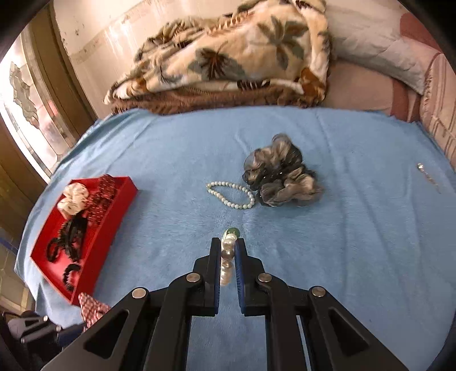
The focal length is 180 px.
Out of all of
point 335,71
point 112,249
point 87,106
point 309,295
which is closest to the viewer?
point 309,295

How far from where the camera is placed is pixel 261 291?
0.245 feet

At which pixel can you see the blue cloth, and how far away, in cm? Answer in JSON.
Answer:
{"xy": [342, 257], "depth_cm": 16.1}

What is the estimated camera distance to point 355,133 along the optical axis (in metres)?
0.29

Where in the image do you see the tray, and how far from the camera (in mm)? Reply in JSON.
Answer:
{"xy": [122, 205], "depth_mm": 262}

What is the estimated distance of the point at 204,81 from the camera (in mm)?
401

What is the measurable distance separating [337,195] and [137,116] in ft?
2.04

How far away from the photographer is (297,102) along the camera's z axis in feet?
1.30

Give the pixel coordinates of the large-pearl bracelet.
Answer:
(226, 257)

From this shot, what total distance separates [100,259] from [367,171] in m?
0.45

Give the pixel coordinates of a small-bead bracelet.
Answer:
[231, 194]

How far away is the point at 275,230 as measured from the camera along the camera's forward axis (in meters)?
0.20

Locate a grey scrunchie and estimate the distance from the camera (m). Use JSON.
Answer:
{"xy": [281, 180], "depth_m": 0.203}

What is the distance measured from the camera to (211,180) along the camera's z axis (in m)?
0.28

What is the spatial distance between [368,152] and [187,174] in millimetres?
353

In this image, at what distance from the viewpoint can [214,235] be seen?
0.712 ft

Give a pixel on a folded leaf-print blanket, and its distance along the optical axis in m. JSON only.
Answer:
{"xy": [228, 60], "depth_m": 0.334}

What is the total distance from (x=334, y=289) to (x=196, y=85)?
1.777 ft

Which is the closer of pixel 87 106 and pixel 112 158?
pixel 112 158

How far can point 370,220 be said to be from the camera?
175 millimetres

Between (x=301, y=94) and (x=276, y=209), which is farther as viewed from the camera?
(x=301, y=94)

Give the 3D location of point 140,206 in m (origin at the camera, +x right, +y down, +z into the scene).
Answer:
(-0.142, 0.016, 0.272)

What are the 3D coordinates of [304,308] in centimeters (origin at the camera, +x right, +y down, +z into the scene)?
(3.7, 5.2, 6.4)
